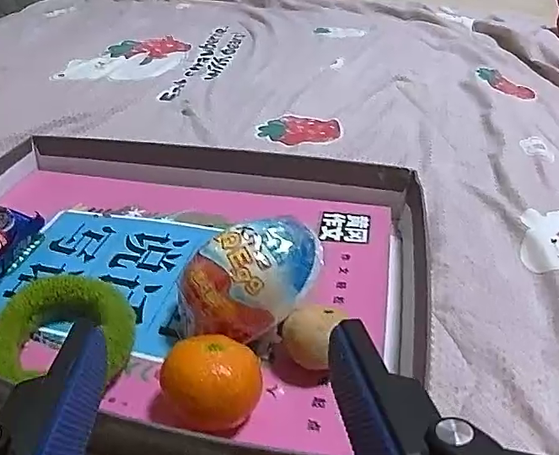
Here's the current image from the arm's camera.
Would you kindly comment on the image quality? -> The image is evenly lit but somewhat soft and grainy.
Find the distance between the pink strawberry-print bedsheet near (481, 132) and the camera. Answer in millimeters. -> 452 millimeters
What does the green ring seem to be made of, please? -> It seems to be made of a soft, fuzzy fabric.
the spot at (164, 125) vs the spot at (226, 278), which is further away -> The spot at (164, 125)
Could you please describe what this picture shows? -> A robot gripper is positioned over a shallow box holding an orange citrus fruit, a wrapped toy egg, a fuzzy green ring, a small tan round item and a pink printed book or sheet, all resting on strawberry-patterned fabric.
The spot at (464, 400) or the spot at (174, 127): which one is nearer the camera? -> The spot at (464, 400)
